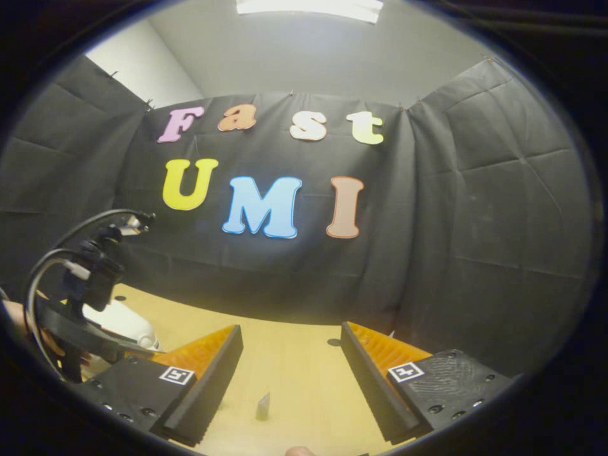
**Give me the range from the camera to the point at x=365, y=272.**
0.817 m.

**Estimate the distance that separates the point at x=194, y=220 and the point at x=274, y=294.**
0.532 m.

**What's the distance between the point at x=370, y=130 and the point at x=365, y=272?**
0.801 m.

